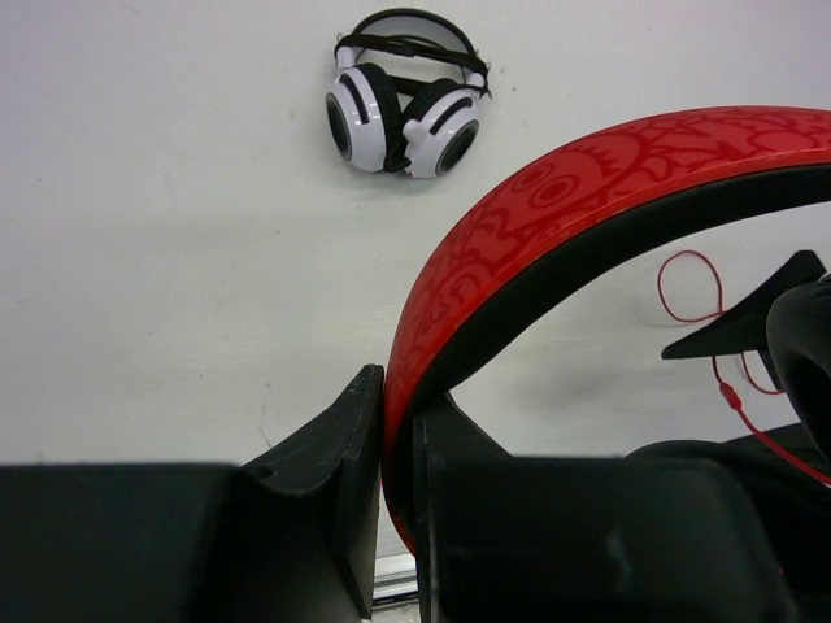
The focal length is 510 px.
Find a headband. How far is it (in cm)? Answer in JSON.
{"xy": [639, 184], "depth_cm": 8.5}
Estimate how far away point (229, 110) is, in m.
0.528
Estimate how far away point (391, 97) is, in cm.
45.8
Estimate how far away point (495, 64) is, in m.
0.597
